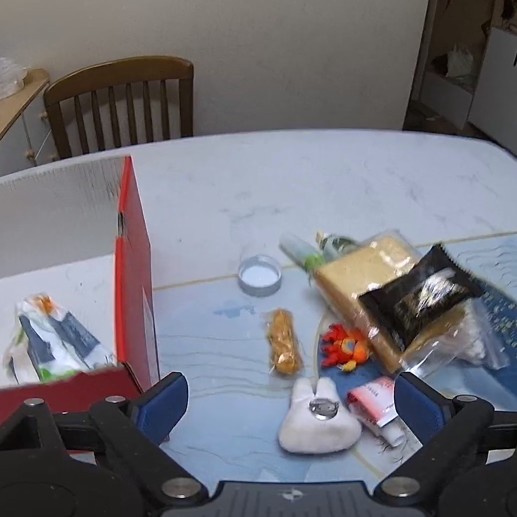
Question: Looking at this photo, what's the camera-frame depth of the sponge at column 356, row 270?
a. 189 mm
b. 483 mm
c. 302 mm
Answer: c.

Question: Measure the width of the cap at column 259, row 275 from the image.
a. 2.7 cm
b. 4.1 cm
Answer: b.

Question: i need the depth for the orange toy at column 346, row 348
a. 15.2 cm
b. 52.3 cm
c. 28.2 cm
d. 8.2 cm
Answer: c.

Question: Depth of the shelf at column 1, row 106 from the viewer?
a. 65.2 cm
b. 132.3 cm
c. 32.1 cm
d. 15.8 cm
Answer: a.

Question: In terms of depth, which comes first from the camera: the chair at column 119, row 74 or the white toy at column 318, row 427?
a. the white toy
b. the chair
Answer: a.

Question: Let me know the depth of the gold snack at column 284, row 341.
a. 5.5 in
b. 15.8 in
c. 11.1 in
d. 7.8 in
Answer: c.

